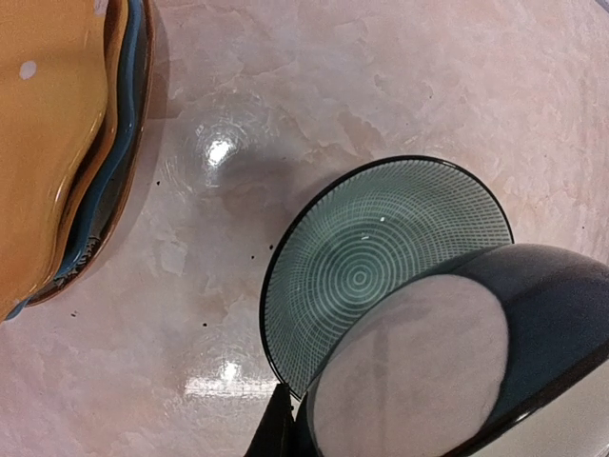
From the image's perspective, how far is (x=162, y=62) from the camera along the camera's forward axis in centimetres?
14.0

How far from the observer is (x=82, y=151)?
8.3 centimetres

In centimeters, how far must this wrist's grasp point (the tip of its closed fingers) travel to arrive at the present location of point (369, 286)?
8.3

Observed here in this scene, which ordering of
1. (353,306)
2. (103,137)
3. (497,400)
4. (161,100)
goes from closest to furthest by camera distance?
(497,400) → (103,137) → (161,100) → (353,306)

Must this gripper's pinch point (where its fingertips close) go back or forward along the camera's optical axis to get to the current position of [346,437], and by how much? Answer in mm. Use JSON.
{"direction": "back", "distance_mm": 37}

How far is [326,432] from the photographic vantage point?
62 mm

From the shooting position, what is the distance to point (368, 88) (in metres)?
0.163

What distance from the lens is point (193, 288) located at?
0.531 ft

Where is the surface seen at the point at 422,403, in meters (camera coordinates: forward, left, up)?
(0.051, -0.020, -0.030)

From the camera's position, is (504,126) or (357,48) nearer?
(357,48)

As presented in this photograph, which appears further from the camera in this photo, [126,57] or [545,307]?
[126,57]

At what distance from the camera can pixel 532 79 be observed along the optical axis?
0.603ft

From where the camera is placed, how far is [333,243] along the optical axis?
0.529 feet

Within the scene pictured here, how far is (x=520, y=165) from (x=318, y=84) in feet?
0.476

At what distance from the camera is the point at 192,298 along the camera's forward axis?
162 mm

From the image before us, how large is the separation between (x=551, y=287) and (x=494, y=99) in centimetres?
17.3

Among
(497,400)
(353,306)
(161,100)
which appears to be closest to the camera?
(497,400)

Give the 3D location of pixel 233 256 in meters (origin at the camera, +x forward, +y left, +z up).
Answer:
(0.163, 0.036, -0.013)

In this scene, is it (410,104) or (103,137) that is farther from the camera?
(410,104)

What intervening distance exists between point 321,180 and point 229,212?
0.048 m

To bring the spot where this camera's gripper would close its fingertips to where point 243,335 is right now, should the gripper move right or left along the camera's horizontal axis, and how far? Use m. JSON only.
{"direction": "left", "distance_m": 0.035}

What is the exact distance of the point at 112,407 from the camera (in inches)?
6.40

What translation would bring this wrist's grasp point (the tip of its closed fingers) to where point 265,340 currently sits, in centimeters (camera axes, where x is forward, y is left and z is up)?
(1.8, 1.5, 1.2)

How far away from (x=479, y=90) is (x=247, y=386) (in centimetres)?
22.4

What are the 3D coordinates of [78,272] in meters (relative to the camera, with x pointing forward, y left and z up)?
(0.123, 0.099, -0.019)

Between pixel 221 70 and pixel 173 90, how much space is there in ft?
0.082

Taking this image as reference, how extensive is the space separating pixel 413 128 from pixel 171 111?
0.125 m
